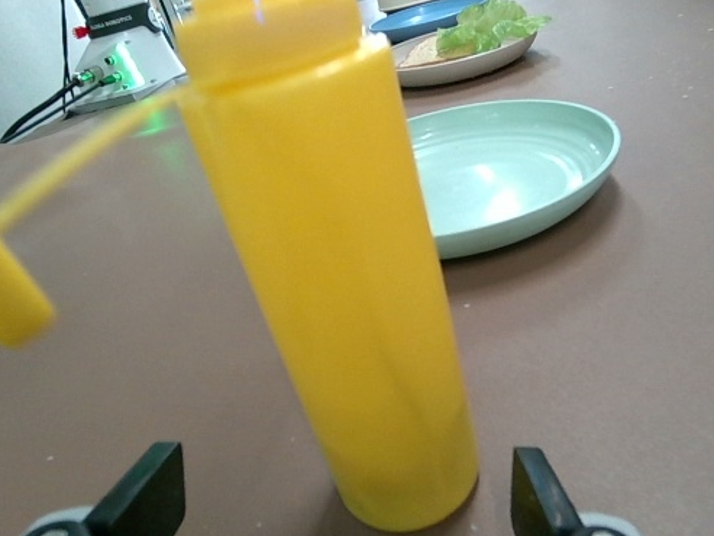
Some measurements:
(1) Quick one: depth of the point at (215, 488) in mm?
Solution: Roughly 205 millimetres
(2) Camera distance of the point at (416, 328) in mm?
Solution: Roughly 135 millimetres
(3) Is the point at (119, 338) nearer to the camera than the point at (244, 202), or the other way round?
Solution: The point at (244, 202)
(4) Depth check: is the point at (342, 390) in front of the point at (262, 394) from the camera's point of view?
Solution: Yes
(5) How much distance separates the camera from the point at (34, 267) in mm?
Solution: Roughly 444 millimetres
(6) Work out how far the point at (215, 488) is from the point at (416, 328). Use mm.
Solution: Roughly 115 millimetres
